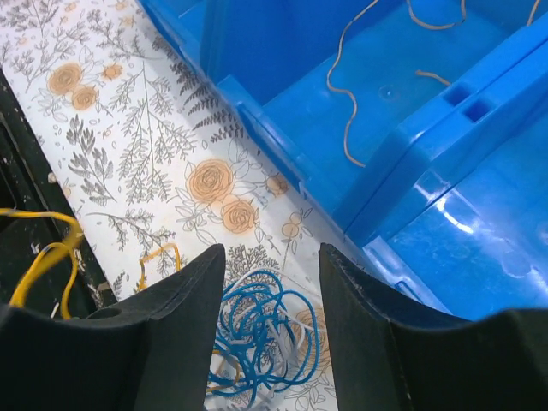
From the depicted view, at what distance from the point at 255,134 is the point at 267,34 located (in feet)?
0.228

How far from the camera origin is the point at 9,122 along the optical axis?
13.95 inches

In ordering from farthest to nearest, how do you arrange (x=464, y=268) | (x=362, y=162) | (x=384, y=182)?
(x=362, y=162)
(x=464, y=268)
(x=384, y=182)

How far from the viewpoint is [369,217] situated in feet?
0.565

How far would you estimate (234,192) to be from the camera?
27.3cm

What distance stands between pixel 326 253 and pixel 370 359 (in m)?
0.065

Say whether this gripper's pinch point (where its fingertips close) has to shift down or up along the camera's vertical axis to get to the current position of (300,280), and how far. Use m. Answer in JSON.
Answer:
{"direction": "down", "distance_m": 0.032}

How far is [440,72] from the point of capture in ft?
0.888

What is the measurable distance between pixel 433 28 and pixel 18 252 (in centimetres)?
41.2

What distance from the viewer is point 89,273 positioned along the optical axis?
0.285 metres

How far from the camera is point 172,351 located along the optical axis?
2.79 inches

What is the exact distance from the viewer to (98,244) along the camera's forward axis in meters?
0.279

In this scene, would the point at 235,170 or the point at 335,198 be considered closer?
the point at 335,198

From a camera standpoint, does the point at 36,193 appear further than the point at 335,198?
Yes

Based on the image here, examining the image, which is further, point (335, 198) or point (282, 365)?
point (282, 365)

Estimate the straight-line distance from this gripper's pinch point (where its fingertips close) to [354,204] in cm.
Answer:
5.6

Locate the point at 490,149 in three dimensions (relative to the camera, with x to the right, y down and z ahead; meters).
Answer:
(0.141, -0.039, 0.217)

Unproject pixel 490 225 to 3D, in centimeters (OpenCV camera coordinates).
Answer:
(14.7, 1.1, 22.7)

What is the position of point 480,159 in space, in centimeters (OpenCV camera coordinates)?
(14.0, -3.4, 22.6)

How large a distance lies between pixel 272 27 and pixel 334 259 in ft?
0.608

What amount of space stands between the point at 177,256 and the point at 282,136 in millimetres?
125

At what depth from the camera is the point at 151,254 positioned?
0.878ft

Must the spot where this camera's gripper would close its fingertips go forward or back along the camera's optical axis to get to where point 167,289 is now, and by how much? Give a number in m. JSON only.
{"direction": "back", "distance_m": 0.058}

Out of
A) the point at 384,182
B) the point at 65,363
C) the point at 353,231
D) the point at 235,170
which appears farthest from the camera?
the point at 235,170

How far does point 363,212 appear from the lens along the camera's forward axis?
17.4 cm

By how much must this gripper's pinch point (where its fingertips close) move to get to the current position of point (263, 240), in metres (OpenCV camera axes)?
(-0.007, 0.004, 0.106)

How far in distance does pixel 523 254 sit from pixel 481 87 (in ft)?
0.439
